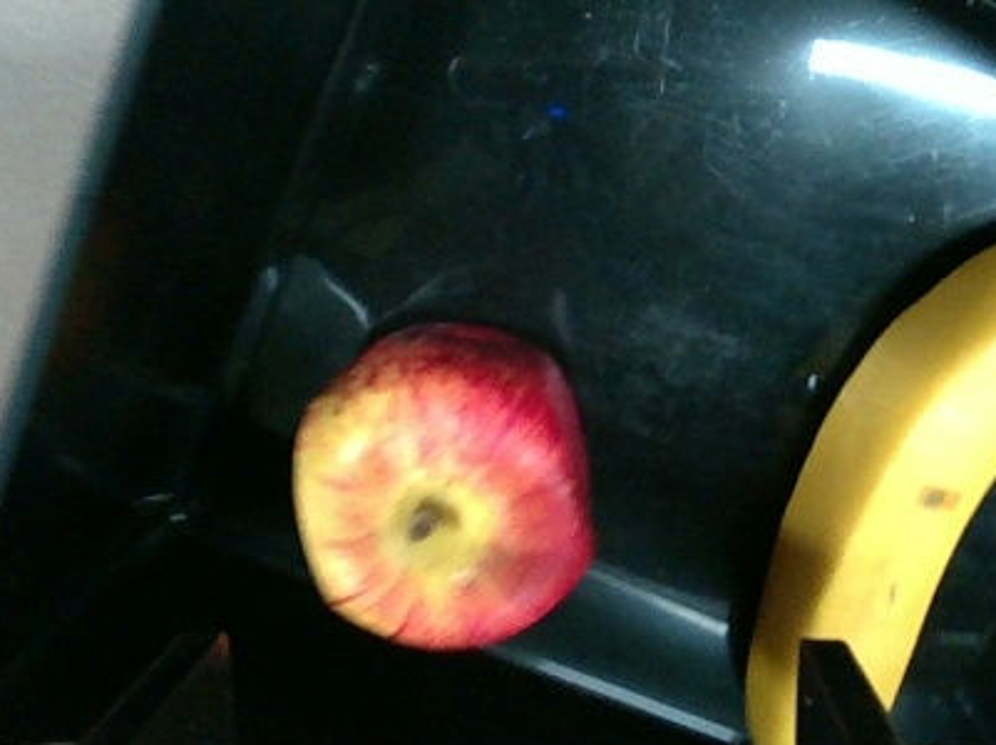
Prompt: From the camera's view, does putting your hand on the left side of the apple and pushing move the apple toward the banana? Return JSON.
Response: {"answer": "yes"}

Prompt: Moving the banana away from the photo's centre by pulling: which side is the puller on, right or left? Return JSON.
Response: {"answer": "right"}

